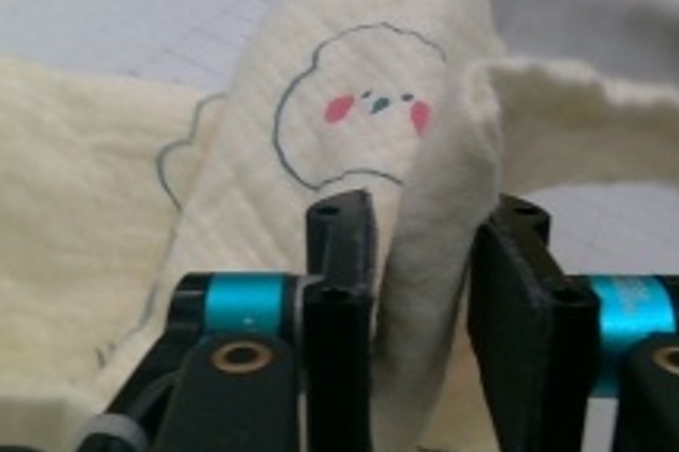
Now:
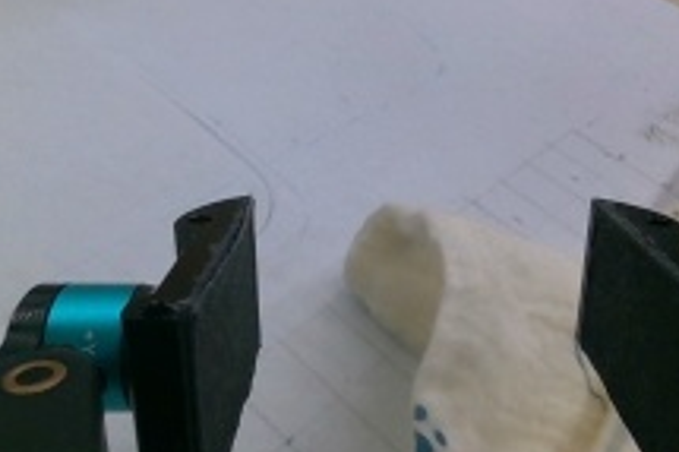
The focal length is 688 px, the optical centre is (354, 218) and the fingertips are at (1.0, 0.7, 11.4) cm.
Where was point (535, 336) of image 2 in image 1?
[104, 169]
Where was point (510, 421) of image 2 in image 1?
[76, 262]
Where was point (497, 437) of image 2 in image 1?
[58, 280]
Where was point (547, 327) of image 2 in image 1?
[121, 157]
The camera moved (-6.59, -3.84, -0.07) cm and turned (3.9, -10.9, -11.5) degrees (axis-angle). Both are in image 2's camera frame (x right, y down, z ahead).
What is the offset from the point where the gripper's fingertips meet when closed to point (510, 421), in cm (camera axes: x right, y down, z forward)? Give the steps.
Same point in image 1: (76, 262)
Lens distortion: small
Corrected for the turn = (76, 262) rotated by (-3.9, 10.9, 11.5) degrees = (210, 264)
Shift in x = 210 - 510 = -300 px
Pixels from centre = 210 - 354 = -144 px
Depth = (focal length * move right - pixels from centre * move ahead) / shift = (688 * (-6.59) - (-144) * (-0.07)) / (-300) = (-4533.92 - 10.08) / (-300) = -4544 / (-300) = 15.1 cm
Right of the camera = (x - centre x) * depth / focal length = (510 - 354) * 15.1 / 688 = 3.4 cm
Down from the camera = (y - centre y) * depth / focal length = (421 - 218) * 15.1 / 688 = 4.5 cm
From the fingertips = (right, down, depth) - fingertips = (3.4, 4.5, 15.1) - (1.0, 0.7, 11.4) = (2.4, 3.8, 3.7) cm
Between the fingers? no
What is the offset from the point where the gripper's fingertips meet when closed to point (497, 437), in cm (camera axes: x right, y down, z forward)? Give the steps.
Same point in image 1: (58, 280)
Lens distortion: small
Corrected for the turn = (58, 280) rotated by (-3.9, 10.9, 11.5) degrees = (191, 278)
Shift in x = 191 - 497 = -306 px
Pixels from centre = 191 - 354 = -163 px
Depth = (focal length * move right - pixels from centre * move ahead) / shift = (688 * (-6.59) - (-163) * (-0.07)) / (-306) = (-4533.92 - 11.41) / (-306) = -4545.33 / (-306) = 14.9 cm
Right of the camera = (x - centre x) * depth / focal length = (497 - 354) * 14.9 / 688 = 3.1 cm
Down from the camera = (y - centre y) * depth / focal length = (437 - 218) * 14.9 / 688 = 4.7 cm
From the fingertips = (right, down, depth) - fingertips = (3.1, 4.7, 14.9) - (1.0, 0.7, 11.4) = (2.1, 4.0, 3.5) cm
Between the fingers? no
